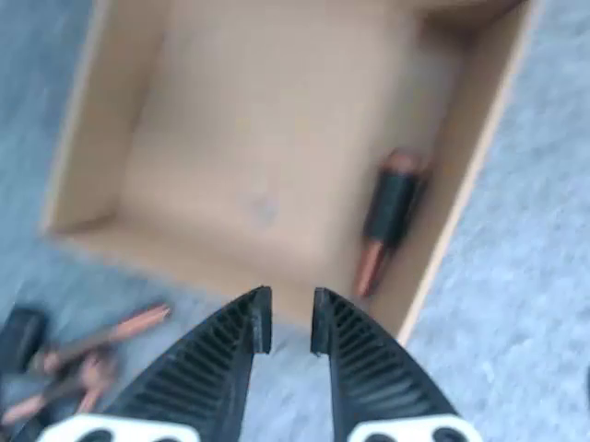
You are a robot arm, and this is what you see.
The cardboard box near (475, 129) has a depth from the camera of 6.4 inches.
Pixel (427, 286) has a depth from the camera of 6.4 inches.
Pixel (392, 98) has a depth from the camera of 7.9 inches.
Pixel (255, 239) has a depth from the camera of 8.3 inches.
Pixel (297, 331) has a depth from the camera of 8.7 inches.
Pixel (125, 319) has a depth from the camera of 8.6 inches.
